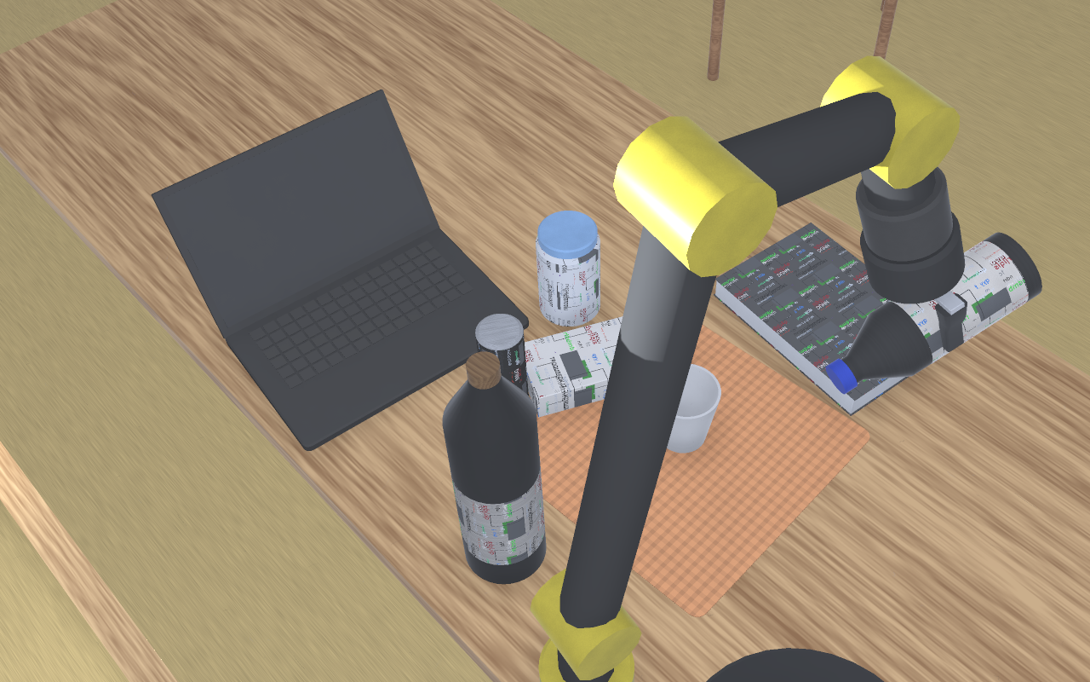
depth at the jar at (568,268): 139 centimeters
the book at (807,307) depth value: 144 centimeters
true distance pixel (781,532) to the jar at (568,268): 39 centimeters
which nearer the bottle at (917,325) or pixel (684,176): Pixel (684,176)
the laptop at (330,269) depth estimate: 152 centimeters
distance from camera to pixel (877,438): 135 centimeters
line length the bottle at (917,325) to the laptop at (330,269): 77 centimeters
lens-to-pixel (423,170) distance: 168 centimeters
